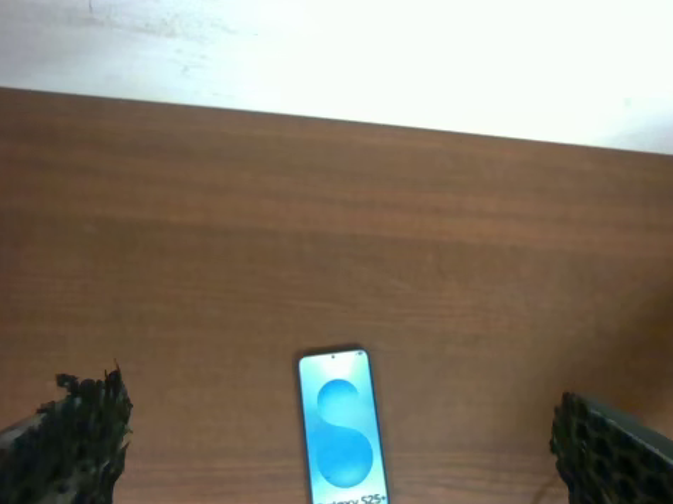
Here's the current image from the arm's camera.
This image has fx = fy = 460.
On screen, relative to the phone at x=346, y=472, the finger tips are higher.
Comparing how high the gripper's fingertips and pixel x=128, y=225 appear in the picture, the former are lower.
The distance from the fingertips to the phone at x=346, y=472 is 16in.
